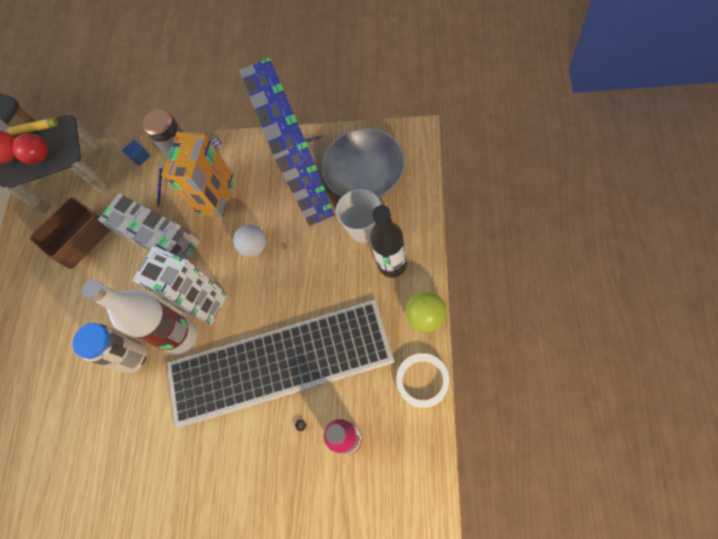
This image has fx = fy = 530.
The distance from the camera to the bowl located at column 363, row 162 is 118.8 centimetres.
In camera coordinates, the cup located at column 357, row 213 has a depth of 113.0 centimetres.
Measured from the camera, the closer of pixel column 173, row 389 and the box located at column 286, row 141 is the box located at column 286, row 141.
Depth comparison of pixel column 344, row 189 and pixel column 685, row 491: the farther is pixel column 685, row 491.
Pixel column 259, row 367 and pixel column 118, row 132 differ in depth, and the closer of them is pixel column 259, row 367.
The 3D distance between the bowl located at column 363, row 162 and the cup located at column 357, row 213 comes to 13.3 centimetres.
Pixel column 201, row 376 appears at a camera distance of 104.8 centimetres.
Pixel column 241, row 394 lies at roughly 102.5 centimetres from the camera.
